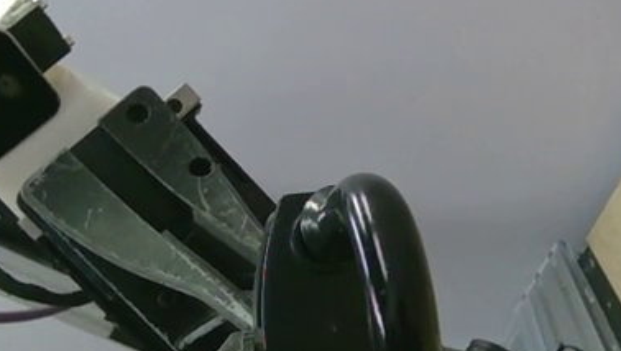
From where the picture was taken, the point at (127, 279) is about 246 mm away.
In terms of distance to the camera, between the point at (316, 232) and the point at (506, 87) the larger belongs to the point at (506, 87).
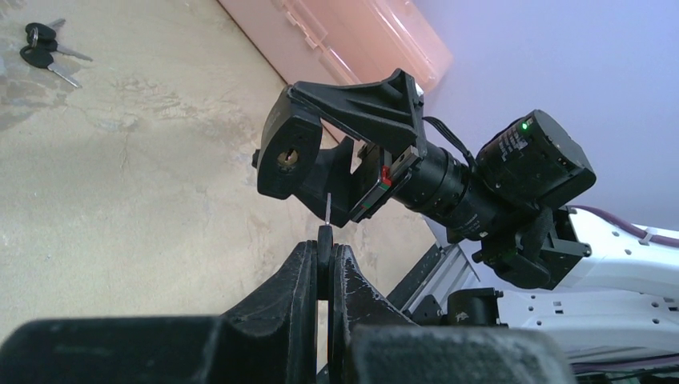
From where the picture was taken, the padlock at (283, 156) is about 198 mm away.
In terms of distance to the camera, between the point at (603, 126) and the point at (92, 117) the larger belongs to the point at (603, 126).
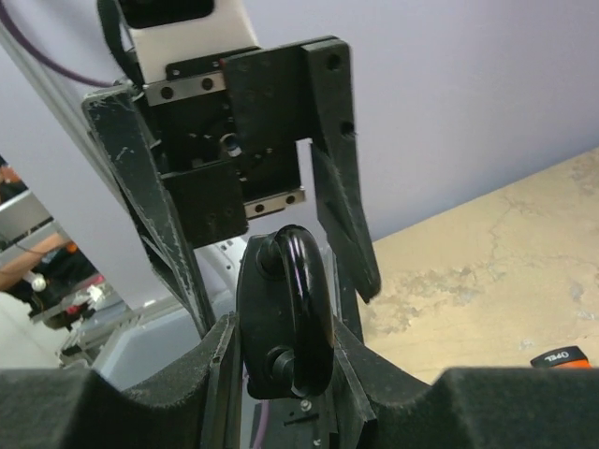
From where the picture was taken, the point at (324, 110) is about 196 mm away.
In terms of distance to the camera, between the point at (476, 354) and the point at (169, 25) the larger belongs to the point at (476, 354).
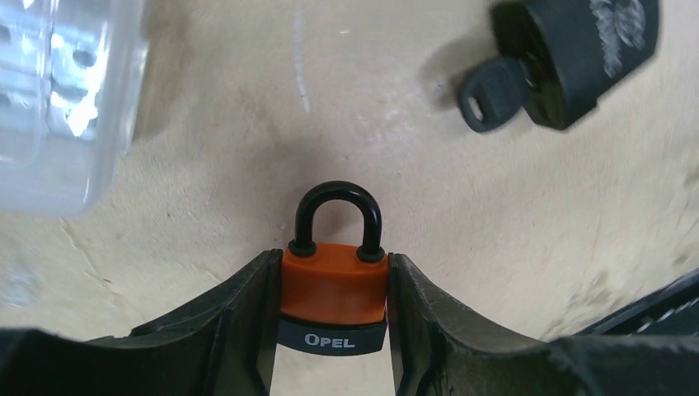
From where the picture was taken, the orange-bodied padlock at (334, 285) is about 128 mm away.
In terms of distance to the camera, between the point at (457, 280) and the point at (75, 153) the larger belongs to the point at (457, 280).
